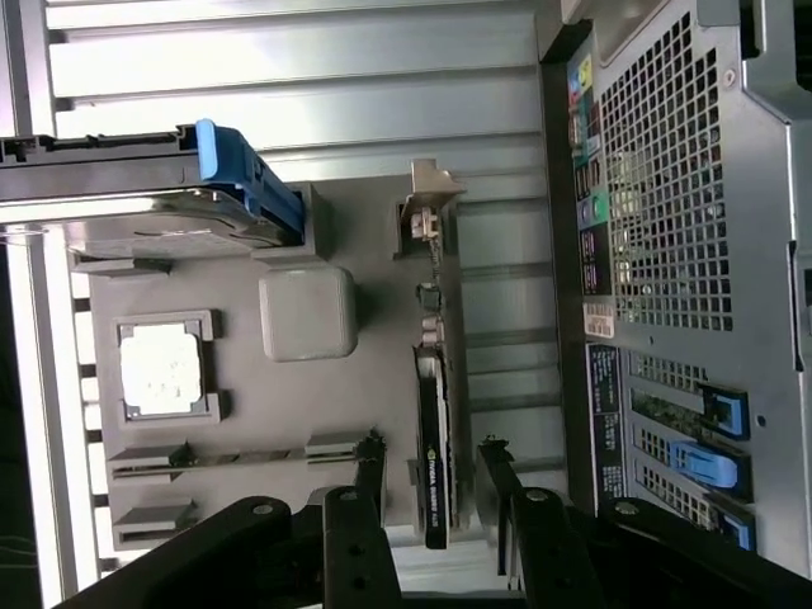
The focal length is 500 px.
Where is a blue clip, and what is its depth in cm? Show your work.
Position in the image: (692, 459)
Edges: (670, 450), (736, 479)
Size in the image = √((736 - 670)² + (479 - 450)²) = 72 px
Physical size ≈ 2.4 cm
Depth = focal length × physical size / size in the image = 500 × 2.4 / 72 = 16.7 cm
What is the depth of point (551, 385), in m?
0.30
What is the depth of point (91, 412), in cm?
29.9
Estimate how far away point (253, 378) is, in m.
0.29
